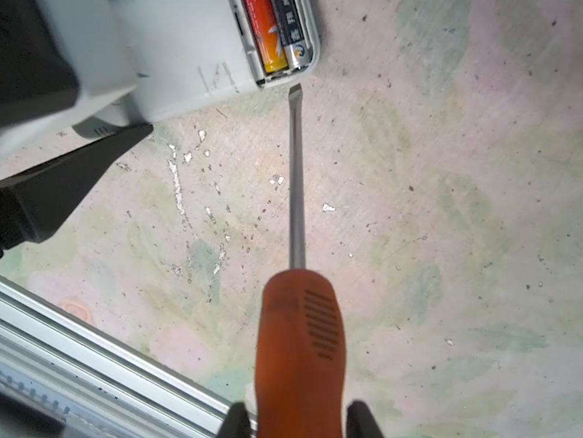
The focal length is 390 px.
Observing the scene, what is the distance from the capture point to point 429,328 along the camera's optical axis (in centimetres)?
24.7

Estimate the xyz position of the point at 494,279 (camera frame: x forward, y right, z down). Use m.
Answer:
(0.222, 0.113, 0.031)

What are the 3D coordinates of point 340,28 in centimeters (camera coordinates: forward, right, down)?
(17.2, 2.2, -7.9)

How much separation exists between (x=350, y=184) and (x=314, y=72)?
0.189 feet

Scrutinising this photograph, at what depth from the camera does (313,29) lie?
0.168 metres

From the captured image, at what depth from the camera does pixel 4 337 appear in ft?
1.078

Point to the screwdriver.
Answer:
[295, 315]

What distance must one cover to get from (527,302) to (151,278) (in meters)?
0.231

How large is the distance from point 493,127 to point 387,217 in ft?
0.216

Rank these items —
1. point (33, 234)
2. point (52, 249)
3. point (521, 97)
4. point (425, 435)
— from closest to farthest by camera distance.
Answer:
point (33, 234) < point (521, 97) < point (52, 249) < point (425, 435)

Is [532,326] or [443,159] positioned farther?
[532,326]

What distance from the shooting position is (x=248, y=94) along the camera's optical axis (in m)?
0.195

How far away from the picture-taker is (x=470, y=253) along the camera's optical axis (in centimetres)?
21.6

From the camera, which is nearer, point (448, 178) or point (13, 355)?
point (448, 178)

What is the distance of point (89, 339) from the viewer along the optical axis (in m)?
0.313

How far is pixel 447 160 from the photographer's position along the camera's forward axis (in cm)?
19.3

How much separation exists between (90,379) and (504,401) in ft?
1.032

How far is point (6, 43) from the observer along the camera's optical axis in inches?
2.76
